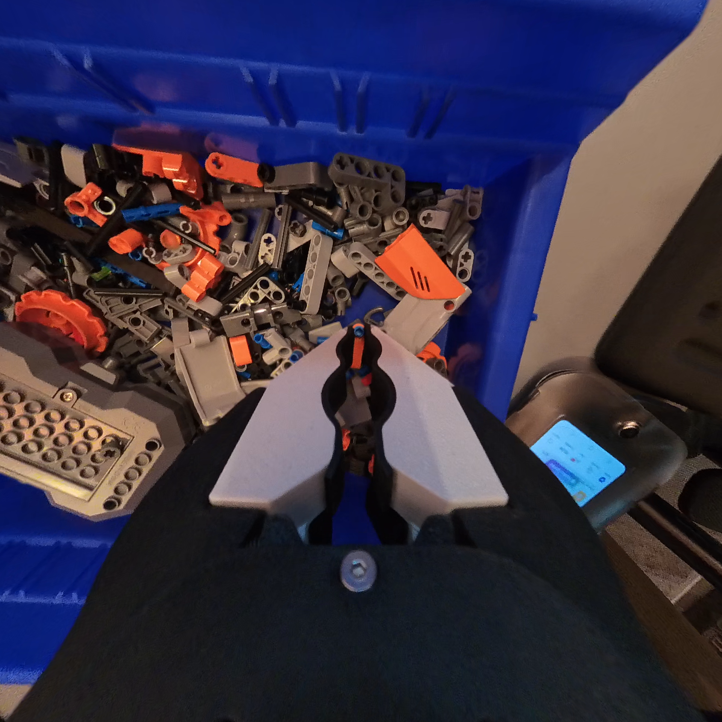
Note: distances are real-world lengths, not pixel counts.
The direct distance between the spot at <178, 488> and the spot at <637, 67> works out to 5.5 inches.
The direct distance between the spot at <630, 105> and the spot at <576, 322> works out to 4.1 inches.
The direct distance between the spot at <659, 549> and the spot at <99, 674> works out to 71.8 inches.
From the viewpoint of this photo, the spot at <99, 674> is 1.5 inches away.
